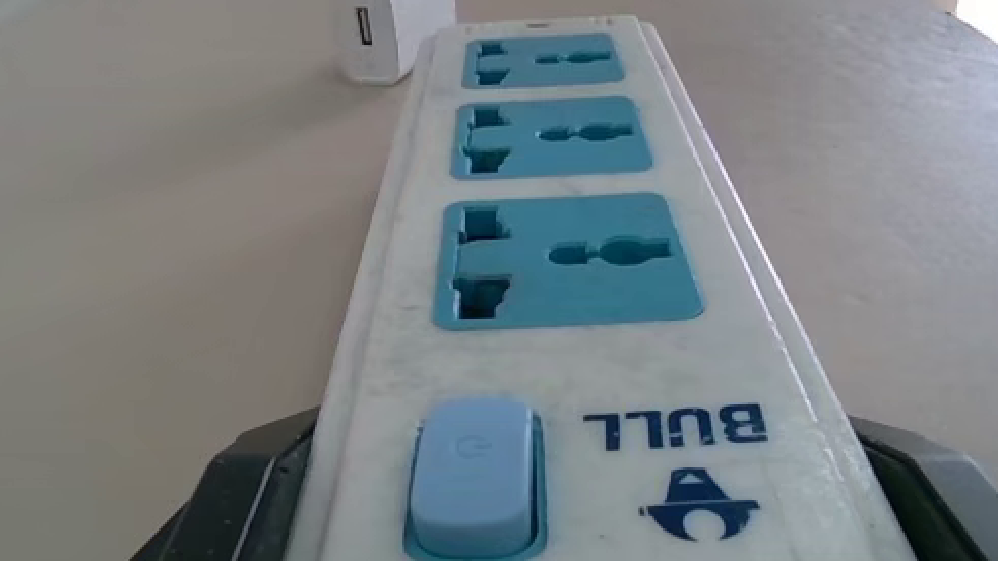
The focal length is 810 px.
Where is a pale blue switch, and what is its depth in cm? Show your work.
Pixel: (472, 482)
Endpoints: (413, 479), (533, 479)
Span in the image = 533 - 413 = 120 px
Real span ≈ 1.0 cm
Distance = focal length * real span / span in the image = 810 * 1.0 / 120 = 6.8 cm
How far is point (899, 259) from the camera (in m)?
0.161
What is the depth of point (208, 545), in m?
0.068
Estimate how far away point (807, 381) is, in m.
0.082
